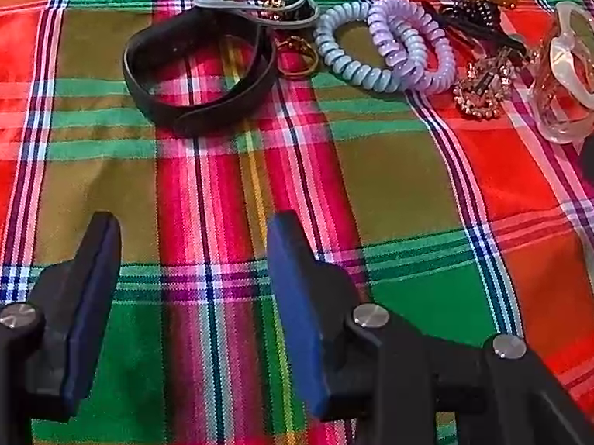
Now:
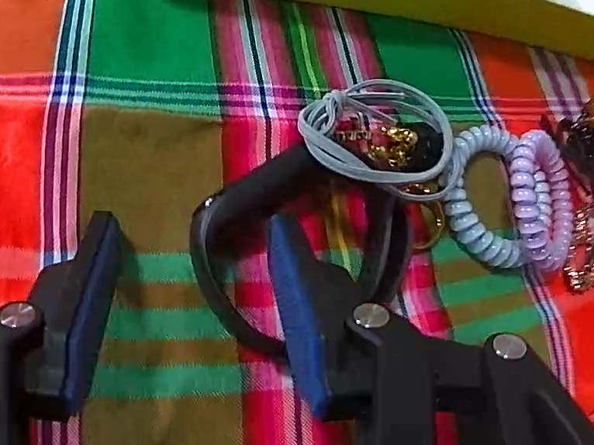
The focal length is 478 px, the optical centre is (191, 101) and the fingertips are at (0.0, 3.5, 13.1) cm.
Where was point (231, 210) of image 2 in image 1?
[147, 39]
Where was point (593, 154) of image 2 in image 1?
[478, 23]
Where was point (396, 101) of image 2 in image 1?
out of view
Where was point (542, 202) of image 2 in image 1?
[415, 47]
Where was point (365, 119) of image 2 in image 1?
out of view
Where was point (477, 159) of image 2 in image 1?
[350, 26]
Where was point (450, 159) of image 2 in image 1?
[319, 19]
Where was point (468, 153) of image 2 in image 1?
[339, 19]
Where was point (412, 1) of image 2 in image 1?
out of view
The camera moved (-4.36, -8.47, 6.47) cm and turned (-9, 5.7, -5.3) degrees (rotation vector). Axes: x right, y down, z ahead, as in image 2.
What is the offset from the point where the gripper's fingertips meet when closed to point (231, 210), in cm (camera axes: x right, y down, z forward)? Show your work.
Match in image 1: (147, 39)
Lens distortion: small
Corrected for the turn = (147, 39) rotated by (9, -5.7, 5.3) degrees = (106, -47)
Parallax in y = -47 − 210 = -257 px
Pixels from centre = -47 − 101 = -148 px
Depth = (focal length × move down − pixels from centre × move ahead) / parallax = (478 × (-8.47) − (-148) × 6.47) / (-257) = (-4048.66 − (-957.56)) / (-257) = -3091.1 / (-257) = 12.0 cm
Right of the camera = (x − centre x) × depth / focal length = (231 − 191) × 12.0 / 478 = 1.0 cm
Down from the camera = (y − centre y) × depth / focal length = (210 − 101) × 12.0 / 478 = 2.7 cm
From the fingertips = (right, down, depth) − fingertips = (1.0, 2.7, 12.0) − (0.0, 3.5, 13.1) = (1.0, -0.8, -1.1) cm
Between the fingers? yes
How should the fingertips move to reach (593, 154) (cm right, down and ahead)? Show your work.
Match in image 1: (478, 23)
Lens distortion: too large to triangulate
Depth by eye ≈ 15.1 cm
Right of the camera ≈ 17.4 cm
Down from the camera ≈ 2.3 cm
From the fingertips = (right, down, depth) − fingertips = (17.4, 2.3, 15.1) − (0.0, 3.5, 13.1) = (17.4, -1.2, 2.0) cm
Between the fingers? no
